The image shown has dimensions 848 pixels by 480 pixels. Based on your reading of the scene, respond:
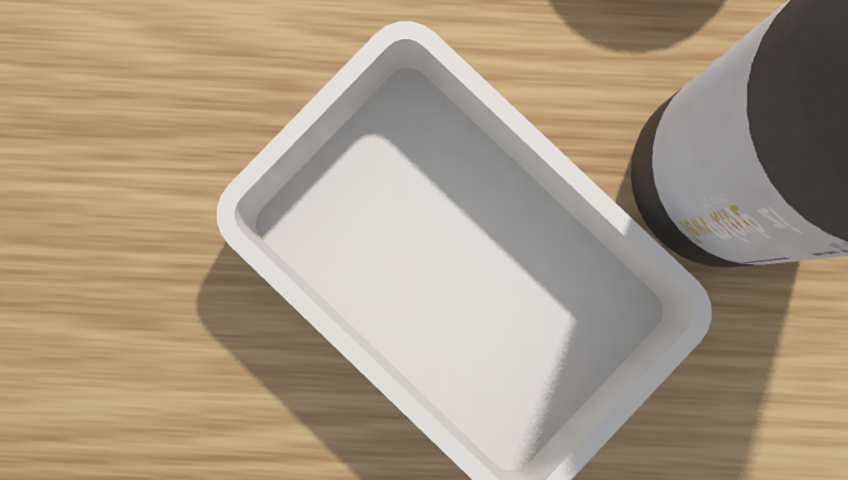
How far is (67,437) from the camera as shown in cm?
41.1

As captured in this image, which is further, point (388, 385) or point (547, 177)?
point (547, 177)

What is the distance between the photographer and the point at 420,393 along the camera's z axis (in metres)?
0.403

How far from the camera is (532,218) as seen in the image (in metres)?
0.413

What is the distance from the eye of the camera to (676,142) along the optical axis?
342 millimetres

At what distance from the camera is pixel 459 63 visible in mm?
370

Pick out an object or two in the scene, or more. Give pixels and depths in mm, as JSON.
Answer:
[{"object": "tray", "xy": [463, 262], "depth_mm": 412}]

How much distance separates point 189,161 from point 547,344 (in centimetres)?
16.2

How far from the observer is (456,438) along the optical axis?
0.364 meters

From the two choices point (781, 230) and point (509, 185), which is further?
point (509, 185)

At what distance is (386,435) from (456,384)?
0.035 meters

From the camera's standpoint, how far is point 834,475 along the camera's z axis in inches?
16.16

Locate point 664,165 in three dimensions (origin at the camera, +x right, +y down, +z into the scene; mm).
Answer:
(84, -26, 360)

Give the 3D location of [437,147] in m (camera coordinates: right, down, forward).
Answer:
(0.005, -0.037, 0.415)

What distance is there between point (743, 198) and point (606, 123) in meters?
0.132

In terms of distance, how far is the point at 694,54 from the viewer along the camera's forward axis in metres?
0.420

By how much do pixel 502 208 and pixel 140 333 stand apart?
15.4 centimetres
